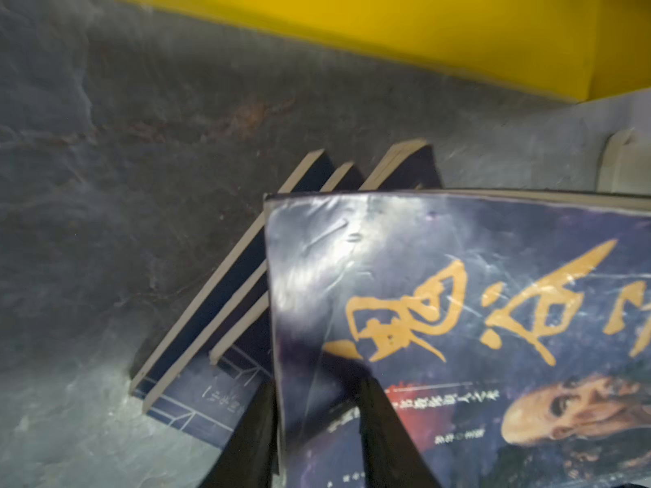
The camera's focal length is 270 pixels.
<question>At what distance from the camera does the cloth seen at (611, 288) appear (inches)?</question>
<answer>No cloth visible</answer>
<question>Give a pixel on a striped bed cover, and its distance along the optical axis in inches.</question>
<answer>Striped bed cover not found</answer>
